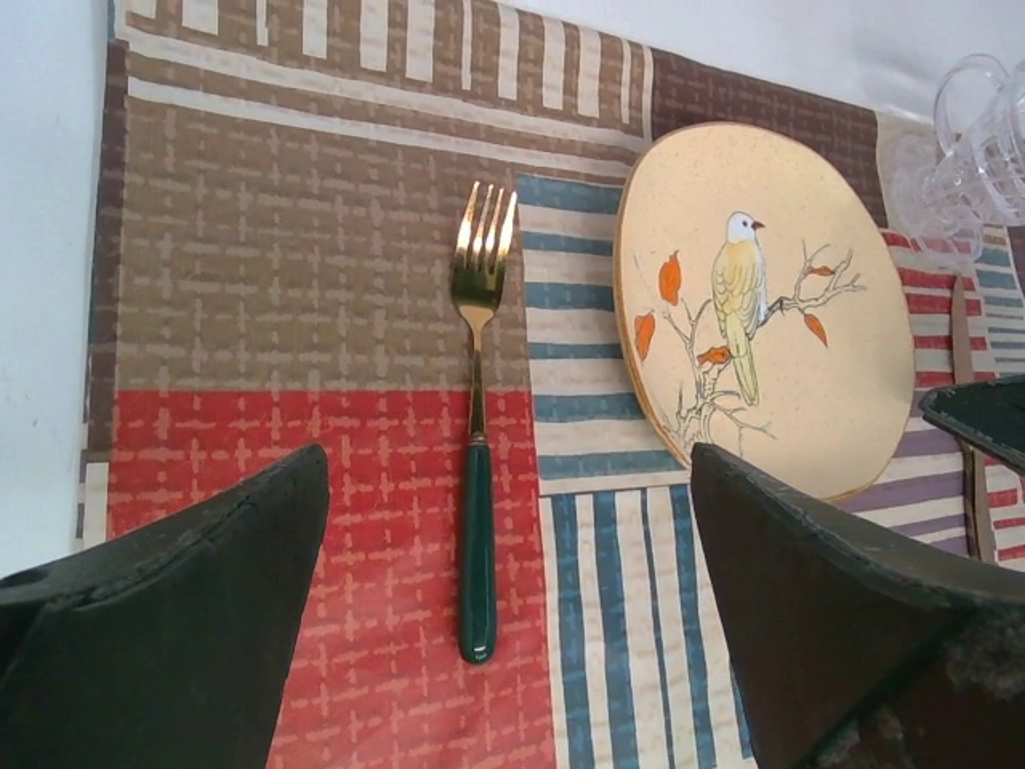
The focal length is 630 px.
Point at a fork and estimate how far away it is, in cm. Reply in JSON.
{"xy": [478, 263], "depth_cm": 26.9}
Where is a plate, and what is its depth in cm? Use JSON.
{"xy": [766, 340], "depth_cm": 32.5}
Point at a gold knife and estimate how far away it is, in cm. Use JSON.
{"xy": [977, 497], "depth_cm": 38.4}
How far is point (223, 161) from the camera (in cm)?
23.6
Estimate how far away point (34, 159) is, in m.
0.21
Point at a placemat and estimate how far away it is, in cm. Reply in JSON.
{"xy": [297, 144], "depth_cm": 24.9}
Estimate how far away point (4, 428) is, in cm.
19.4
